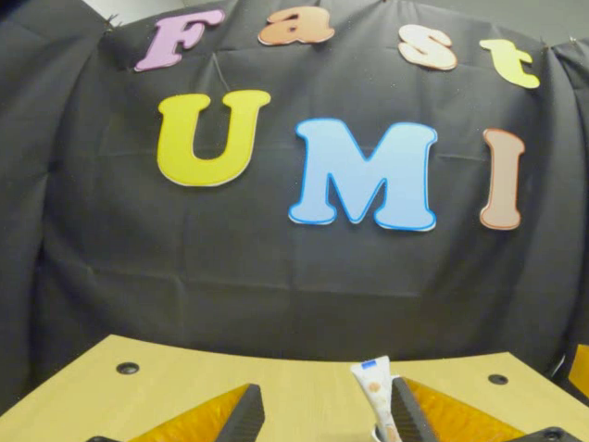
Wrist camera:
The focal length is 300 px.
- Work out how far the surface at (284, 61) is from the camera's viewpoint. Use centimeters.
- 65.5 centimeters
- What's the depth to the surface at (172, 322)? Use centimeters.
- 72.4 centimeters
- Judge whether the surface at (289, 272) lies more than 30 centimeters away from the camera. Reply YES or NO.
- YES
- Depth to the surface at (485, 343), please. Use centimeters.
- 63.1 centimeters
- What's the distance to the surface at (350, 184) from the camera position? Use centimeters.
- 67.3 centimeters
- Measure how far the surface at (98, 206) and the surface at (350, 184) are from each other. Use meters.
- 0.680 meters
